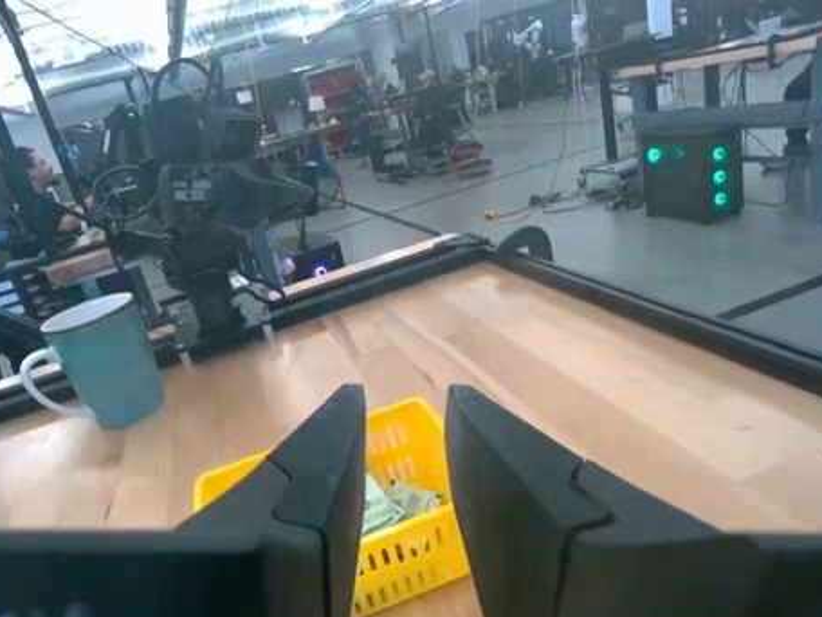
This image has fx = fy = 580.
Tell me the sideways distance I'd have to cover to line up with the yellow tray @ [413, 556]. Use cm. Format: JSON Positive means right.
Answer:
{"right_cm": 1.8}
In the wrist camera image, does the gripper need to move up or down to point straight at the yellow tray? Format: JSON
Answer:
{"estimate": "down"}
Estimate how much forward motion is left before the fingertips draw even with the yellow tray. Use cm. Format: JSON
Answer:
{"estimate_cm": 13.1}
